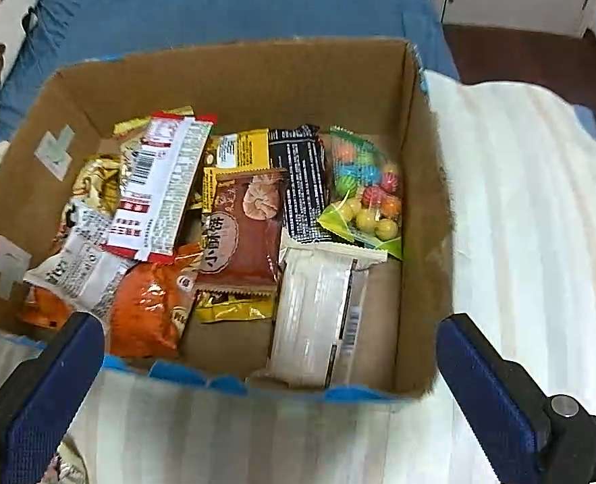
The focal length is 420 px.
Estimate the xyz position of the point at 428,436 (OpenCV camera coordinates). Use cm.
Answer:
(9.2, 13.8, 26.1)

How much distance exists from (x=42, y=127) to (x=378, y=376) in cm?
36.9

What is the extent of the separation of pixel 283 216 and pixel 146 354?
14.3 cm

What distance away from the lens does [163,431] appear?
0.951ft

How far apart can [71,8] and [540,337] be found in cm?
153.7

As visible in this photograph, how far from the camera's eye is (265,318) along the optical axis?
317 mm

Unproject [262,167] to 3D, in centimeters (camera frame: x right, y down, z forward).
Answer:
(-2.8, -6.0, 32.8)

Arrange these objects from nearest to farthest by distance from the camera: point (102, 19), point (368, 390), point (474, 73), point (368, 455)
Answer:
point (368, 390), point (368, 455), point (102, 19), point (474, 73)

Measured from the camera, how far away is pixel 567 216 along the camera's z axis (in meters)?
0.30

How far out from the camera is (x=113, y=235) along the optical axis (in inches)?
11.84

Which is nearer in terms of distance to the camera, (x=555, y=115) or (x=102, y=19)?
(x=555, y=115)

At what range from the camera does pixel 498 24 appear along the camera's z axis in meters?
1.66

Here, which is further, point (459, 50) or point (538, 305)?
point (459, 50)

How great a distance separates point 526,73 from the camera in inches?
59.97

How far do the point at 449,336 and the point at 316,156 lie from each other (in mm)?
246

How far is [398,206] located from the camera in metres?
0.32

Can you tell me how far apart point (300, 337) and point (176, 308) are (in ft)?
0.31

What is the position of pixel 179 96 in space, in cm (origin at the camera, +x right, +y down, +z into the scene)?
(-11.0, -13.3, 35.8)

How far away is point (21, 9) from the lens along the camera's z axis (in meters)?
0.99

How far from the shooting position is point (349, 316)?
0.27 m

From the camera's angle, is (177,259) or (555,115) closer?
(177,259)

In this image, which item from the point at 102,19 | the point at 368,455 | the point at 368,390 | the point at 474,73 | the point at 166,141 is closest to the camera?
the point at 368,390

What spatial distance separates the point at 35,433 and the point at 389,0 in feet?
3.95
